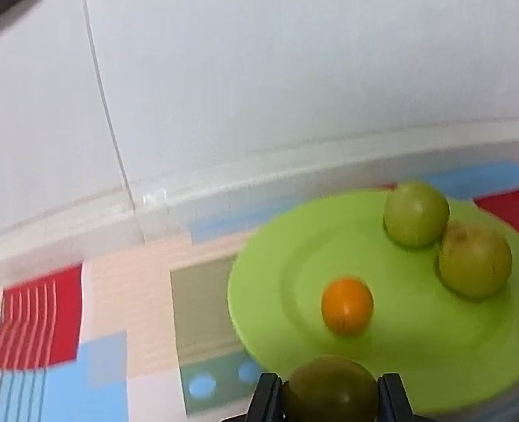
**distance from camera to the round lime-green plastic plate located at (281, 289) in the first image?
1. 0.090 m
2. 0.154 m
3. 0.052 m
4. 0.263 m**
4

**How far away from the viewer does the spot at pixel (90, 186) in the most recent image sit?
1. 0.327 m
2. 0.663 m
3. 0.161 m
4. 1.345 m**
1

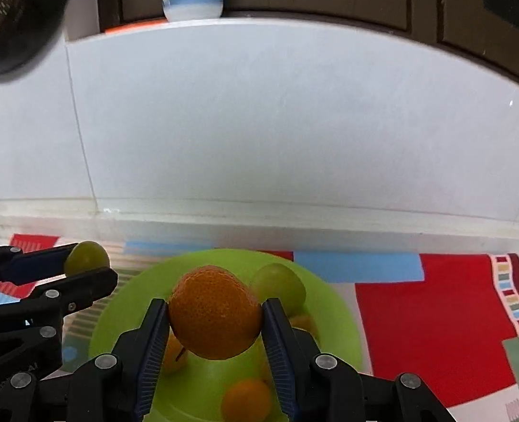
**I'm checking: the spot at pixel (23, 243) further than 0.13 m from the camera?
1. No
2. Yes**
2

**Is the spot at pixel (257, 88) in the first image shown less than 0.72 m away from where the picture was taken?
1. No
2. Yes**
2

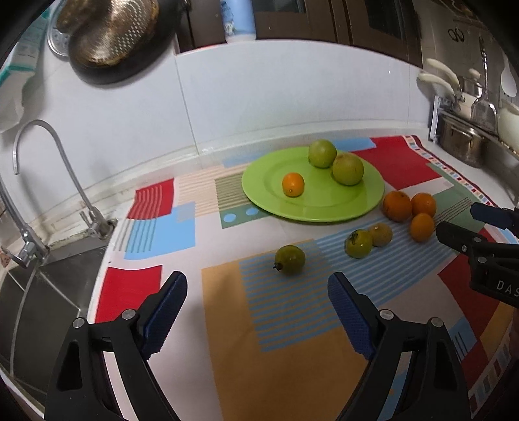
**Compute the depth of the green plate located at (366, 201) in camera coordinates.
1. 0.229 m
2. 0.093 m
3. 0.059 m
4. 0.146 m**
1

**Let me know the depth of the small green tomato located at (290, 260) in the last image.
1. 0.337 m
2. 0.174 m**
2

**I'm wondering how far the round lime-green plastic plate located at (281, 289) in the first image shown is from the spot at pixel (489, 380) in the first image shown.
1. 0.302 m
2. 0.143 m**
2

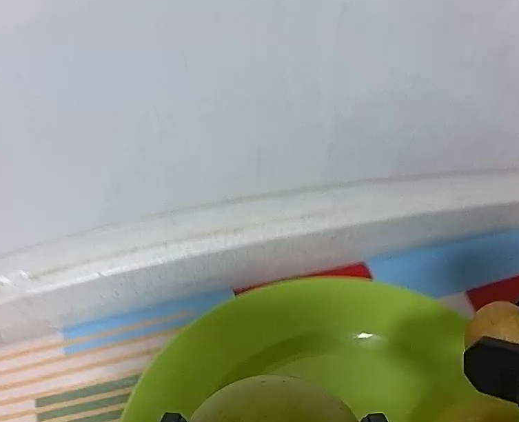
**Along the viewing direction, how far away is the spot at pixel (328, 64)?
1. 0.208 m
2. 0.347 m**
1

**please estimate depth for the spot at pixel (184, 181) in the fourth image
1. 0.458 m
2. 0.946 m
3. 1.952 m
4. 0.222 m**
4

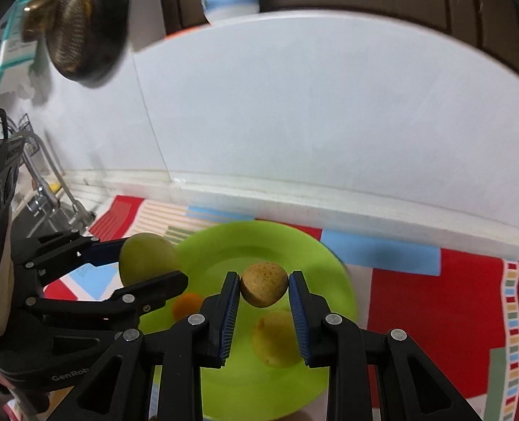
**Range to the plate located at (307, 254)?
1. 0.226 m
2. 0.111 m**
1

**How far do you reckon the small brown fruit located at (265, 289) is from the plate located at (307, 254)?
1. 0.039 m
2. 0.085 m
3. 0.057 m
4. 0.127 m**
4

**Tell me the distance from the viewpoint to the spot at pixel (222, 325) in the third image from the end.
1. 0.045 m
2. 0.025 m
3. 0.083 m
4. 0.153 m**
4

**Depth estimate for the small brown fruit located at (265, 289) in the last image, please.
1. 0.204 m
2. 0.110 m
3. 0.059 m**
2

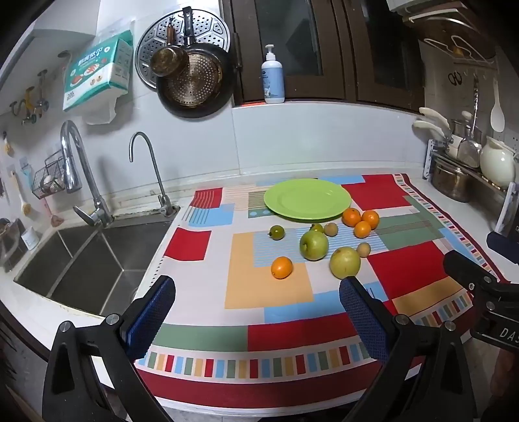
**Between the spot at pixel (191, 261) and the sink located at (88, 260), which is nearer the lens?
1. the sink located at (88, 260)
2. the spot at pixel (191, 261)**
2

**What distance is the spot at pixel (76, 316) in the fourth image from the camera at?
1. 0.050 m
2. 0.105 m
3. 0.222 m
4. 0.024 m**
3

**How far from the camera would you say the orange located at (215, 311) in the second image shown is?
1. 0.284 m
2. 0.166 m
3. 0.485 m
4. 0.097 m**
4

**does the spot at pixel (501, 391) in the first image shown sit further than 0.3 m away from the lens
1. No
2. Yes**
1

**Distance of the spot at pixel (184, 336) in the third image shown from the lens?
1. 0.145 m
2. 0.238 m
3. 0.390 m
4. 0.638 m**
1

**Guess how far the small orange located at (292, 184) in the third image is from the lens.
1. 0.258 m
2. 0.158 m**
1

